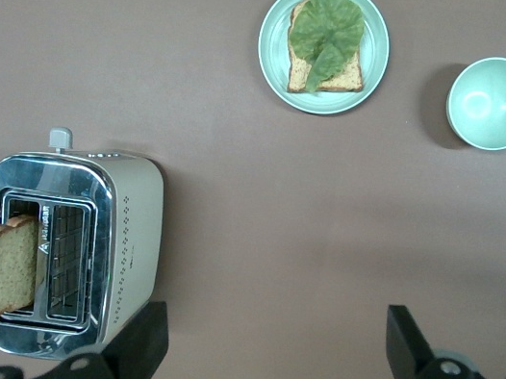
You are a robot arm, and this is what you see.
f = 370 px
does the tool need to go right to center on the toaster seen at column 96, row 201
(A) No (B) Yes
A

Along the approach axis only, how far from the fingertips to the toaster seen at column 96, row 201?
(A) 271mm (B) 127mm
A

